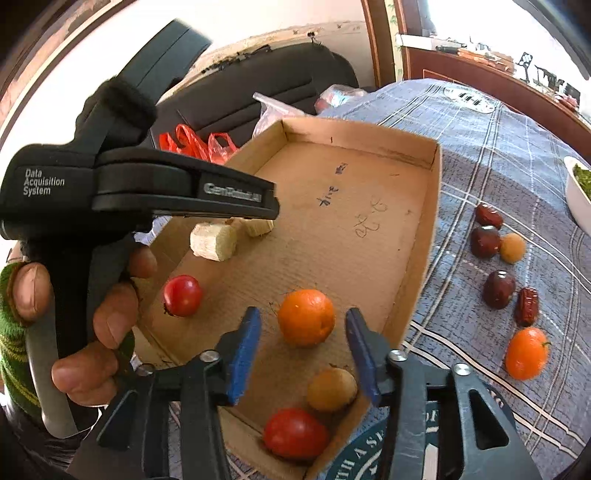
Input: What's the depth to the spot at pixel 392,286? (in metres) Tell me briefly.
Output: The distance from the camera to the spot at pixel 392,286 is 0.149 metres.
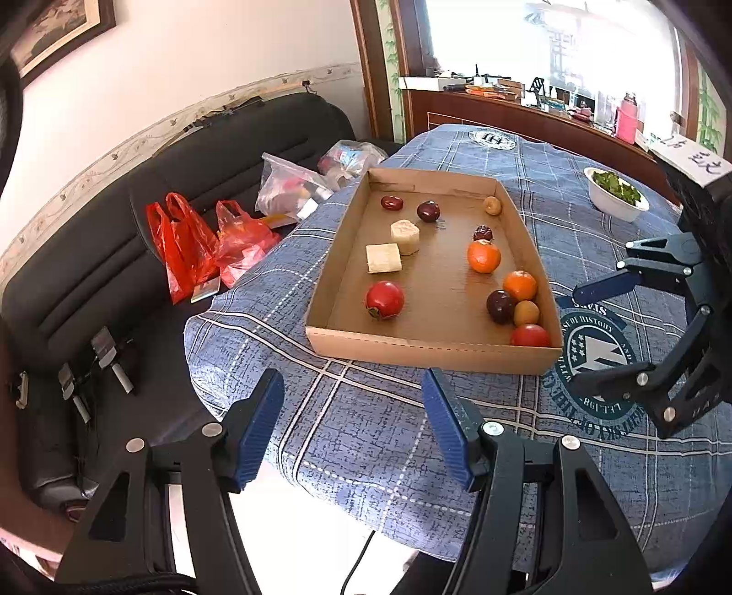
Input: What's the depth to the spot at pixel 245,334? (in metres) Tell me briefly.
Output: The distance from the camera to the spot at pixel 245,334 is 0.227 metres.
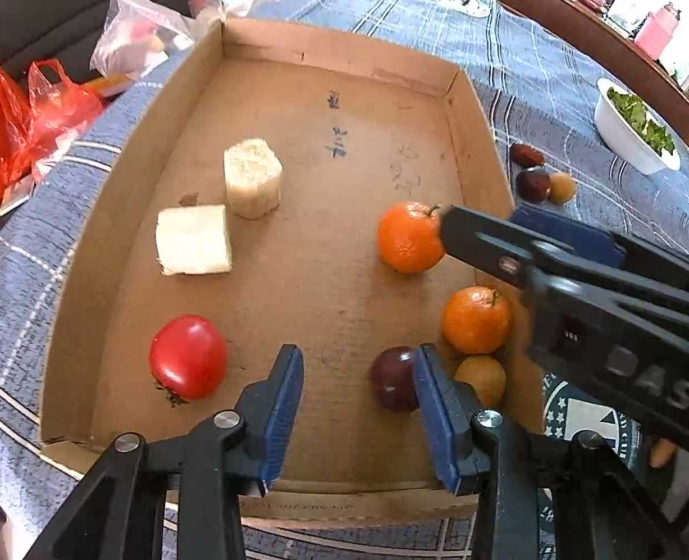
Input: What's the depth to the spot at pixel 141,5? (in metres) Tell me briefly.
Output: The distance from the camera to the spot at pixel 141,5 is 0.438 metres.
